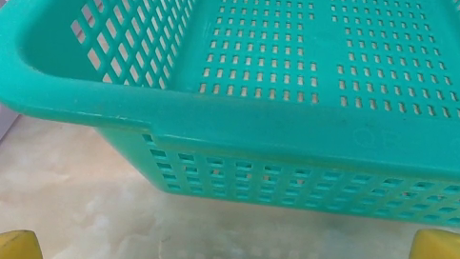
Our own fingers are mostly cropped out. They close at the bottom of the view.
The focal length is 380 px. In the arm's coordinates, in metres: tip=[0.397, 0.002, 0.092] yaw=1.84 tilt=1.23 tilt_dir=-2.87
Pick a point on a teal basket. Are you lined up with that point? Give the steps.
Teal basket: pixel (207, 113)
Going straight down, the gripper lands: below the picture
Offset right in the picture ≈ -0.004 m
Offset up in the picture ≈ 0.024 m
Picture right, in the arm's axes = (cos(yaw), sin(yaw)) = (cos(1.84), sin(1.84)) = (-0.266, 0.964)
Picture up, in the arm's axes = (-sin(yaw), cos(yaw)) = (-0.964, -0.266)
Move = offset right × picture right + offset up × picture up = -0.004 × (-0.266, 0.964) + 0.024 × (-0.964, -0.266) = (-0.022, -0.010) m
New position = tip + move = (0.397, 0.002) + (-0.022, -0.010) = (0.375, -0.008) m
Length of the move = √((-0.022)² + (-0.010)²) = 0.024 m
Lined up (within 0.02 m)? 0.024 ≥ 0.02, so no
